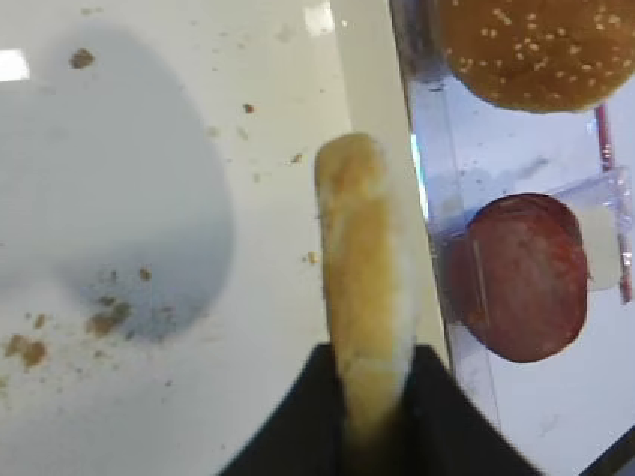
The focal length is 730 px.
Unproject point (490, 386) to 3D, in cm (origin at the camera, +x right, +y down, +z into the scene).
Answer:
(7.3, 6.3, 30.6)

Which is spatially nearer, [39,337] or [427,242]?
[39,337]

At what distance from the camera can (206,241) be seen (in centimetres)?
25.3

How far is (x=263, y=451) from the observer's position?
0.279 feet

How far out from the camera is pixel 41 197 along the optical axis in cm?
22.0

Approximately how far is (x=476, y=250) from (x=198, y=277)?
116 millimetres

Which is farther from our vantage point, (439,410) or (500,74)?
(500,74)

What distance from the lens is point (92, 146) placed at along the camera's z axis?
229 millimetres

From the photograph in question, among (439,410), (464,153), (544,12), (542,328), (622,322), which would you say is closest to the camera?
(439,410)

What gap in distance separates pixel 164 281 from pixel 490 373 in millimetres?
144

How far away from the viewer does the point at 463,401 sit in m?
0.095

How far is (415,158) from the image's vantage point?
11.19 inches

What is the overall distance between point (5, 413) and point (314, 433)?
0.153m

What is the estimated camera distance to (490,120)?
360 millimetres

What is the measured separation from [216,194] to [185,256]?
0.024 metres

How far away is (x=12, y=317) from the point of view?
0.214 m

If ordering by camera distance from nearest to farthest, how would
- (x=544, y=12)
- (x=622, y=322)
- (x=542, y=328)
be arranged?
(x=544, y=12) < (x=542, y=328) < (x=622, y=322)

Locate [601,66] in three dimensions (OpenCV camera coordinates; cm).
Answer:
(10.1, -6.1, 25.7)

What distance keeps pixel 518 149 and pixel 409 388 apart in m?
0.298

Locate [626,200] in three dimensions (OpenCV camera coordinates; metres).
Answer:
(0.186, -0.023, 0.432)

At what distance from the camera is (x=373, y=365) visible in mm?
103

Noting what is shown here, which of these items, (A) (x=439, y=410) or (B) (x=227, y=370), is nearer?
(A) (x=439, y=410)

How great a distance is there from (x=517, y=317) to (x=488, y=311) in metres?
0.014
